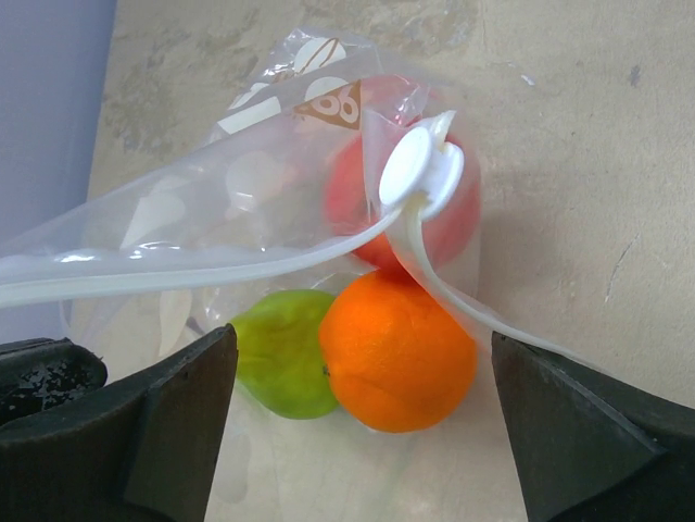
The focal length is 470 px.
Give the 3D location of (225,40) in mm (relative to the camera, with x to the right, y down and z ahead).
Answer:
(-102, -185, 403)

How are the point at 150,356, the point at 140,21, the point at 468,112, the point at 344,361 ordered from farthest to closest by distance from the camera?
the point at 140,21, the point at 150,356, the point at 468,112, the point at 344,361

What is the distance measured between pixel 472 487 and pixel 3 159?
47.9 cm

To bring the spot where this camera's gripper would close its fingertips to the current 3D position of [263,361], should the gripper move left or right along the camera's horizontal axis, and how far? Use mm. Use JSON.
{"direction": "left", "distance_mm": 44}

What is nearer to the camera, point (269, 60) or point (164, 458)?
point (164, 458)

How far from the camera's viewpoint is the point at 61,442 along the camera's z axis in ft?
0.208

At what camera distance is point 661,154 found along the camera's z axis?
219 mm

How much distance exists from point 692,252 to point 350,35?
25.2 centimetres

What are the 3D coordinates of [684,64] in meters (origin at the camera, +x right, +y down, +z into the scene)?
(0.164, -0.095, 0.220)

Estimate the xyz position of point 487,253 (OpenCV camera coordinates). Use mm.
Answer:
(78, -4, 258)

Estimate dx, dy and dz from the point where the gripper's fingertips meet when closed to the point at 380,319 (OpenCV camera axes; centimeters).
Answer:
(0.8, -0.5, 3.7)

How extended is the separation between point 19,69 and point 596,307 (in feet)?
1.735

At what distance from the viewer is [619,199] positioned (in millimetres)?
227

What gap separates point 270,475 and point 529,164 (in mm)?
253

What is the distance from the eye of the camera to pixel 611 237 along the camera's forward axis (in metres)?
0.226

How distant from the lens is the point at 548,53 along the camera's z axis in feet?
0.839

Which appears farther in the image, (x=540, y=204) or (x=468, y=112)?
(x=468, y=112)

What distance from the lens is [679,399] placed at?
7.94 inches

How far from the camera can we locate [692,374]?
200mm

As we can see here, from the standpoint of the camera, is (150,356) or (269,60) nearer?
(269,60)

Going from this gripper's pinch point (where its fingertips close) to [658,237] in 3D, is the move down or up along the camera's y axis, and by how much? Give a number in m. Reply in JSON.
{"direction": "up", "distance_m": 0.039}

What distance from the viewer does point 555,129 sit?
24.8 centimetres

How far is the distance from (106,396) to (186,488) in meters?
0.028

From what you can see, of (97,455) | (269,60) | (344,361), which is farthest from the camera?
(269,60)

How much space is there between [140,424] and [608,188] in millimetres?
231

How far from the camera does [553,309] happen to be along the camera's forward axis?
23.5 cm

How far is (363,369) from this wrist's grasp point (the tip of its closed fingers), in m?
0.038
